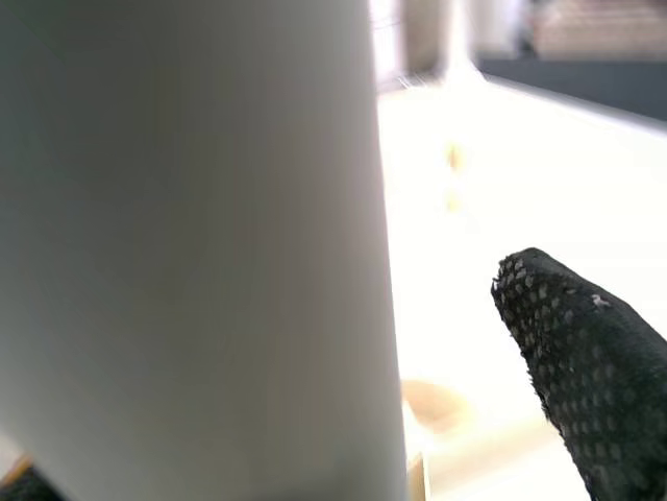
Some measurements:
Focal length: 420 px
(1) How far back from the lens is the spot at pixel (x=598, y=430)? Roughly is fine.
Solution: 62mm.
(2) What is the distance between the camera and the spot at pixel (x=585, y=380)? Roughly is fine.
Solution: 66mm.
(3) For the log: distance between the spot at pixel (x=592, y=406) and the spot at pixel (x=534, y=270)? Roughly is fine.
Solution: 28mm.
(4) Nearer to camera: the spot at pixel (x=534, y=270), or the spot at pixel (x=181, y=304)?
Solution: The spot at pixel (x=181, y=304).
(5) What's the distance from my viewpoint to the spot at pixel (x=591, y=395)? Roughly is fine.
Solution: 64mm.
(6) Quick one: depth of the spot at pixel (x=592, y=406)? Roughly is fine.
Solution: 64mm.
